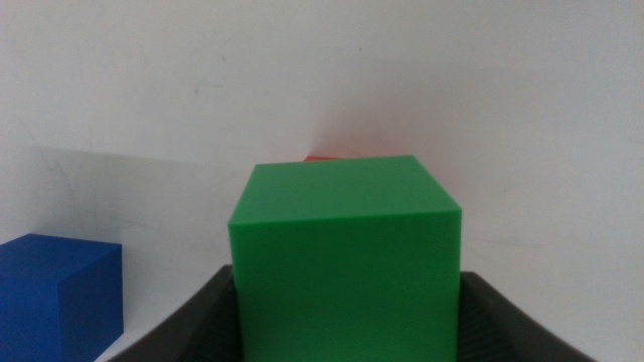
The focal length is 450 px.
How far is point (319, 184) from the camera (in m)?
0.126
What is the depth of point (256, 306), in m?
0.103
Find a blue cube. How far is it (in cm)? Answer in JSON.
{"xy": [60, 292], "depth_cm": 18.3}
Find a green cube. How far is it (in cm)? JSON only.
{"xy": [346, 250], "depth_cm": 10.0}
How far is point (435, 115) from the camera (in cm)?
20.6
